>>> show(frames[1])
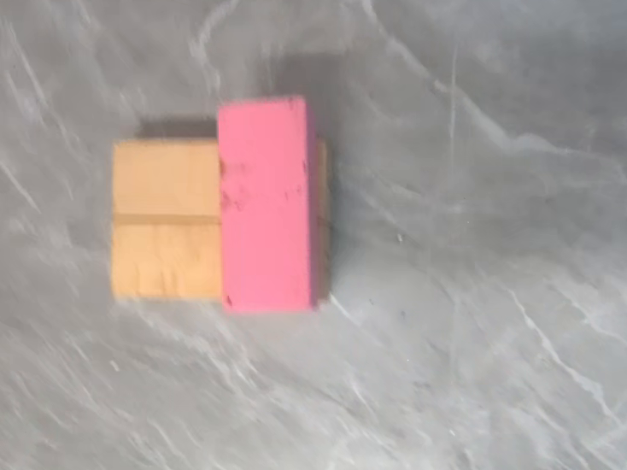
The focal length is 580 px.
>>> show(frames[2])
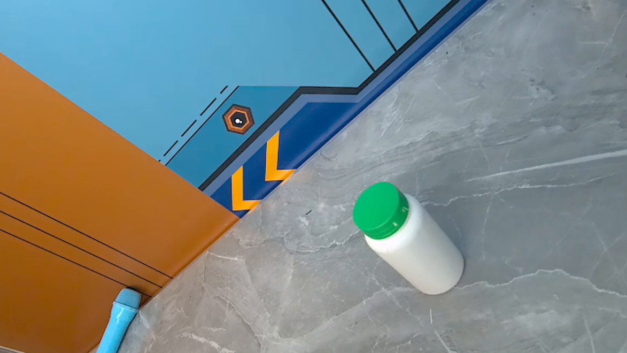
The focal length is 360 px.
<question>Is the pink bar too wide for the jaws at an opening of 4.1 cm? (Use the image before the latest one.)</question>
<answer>No.</answer>
